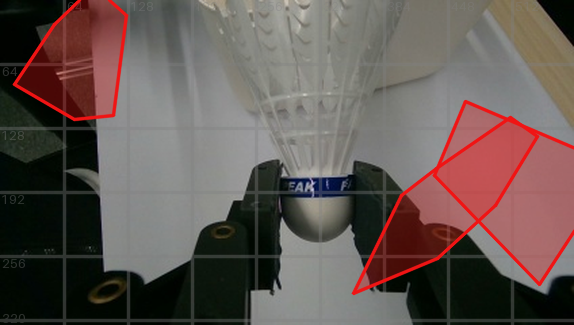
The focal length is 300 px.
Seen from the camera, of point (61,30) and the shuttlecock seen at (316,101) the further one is point (61,30).
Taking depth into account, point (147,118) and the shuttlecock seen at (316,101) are 30.7 cm apart.
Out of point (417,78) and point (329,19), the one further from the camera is point (417,78).
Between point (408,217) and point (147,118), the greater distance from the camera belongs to point (147,118).
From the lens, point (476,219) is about 28.6 cm away.
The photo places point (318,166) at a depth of 8.9 cm.
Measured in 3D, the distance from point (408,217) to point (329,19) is 5.2 cm.
